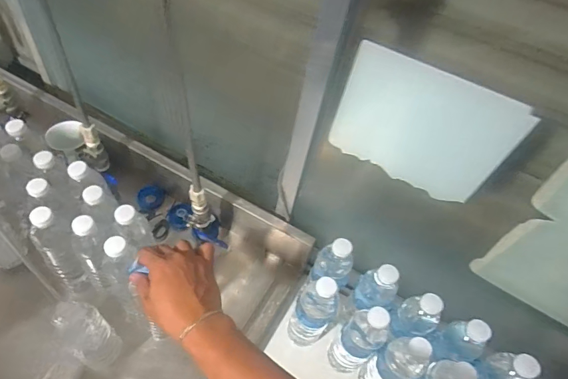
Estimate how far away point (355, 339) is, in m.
0.621
